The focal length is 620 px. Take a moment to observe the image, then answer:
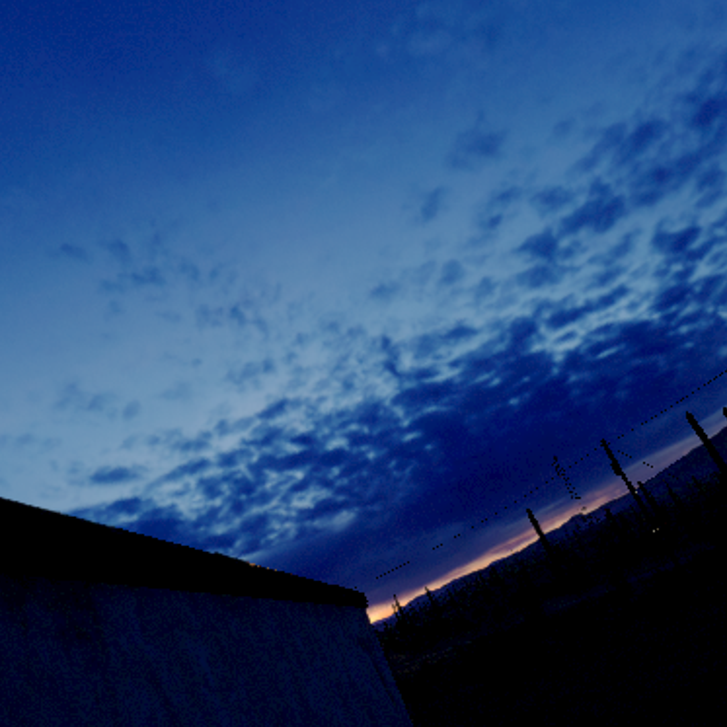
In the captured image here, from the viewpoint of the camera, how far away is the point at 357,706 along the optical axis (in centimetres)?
701

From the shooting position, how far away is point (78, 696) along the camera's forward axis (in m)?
2.32

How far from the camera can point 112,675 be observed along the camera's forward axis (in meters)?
2.59

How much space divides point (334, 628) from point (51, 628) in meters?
6.00

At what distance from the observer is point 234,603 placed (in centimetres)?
455

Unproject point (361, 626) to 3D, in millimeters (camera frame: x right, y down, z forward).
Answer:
(-44, 4491, 10119)

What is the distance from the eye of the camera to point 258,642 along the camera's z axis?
465 centimetres

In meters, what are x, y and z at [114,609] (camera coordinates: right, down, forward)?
(-1.18, 1.18, 2.87)

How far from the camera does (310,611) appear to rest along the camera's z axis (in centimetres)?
693

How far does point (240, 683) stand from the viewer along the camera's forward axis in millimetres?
3933

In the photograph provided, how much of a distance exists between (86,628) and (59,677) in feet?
1.07

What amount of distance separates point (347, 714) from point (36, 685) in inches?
201

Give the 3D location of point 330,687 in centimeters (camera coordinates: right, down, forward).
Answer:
(-35, 339, 618)

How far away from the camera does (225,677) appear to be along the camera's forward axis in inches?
147

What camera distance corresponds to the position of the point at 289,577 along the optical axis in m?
6.27

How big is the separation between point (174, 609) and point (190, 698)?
20.3 inches
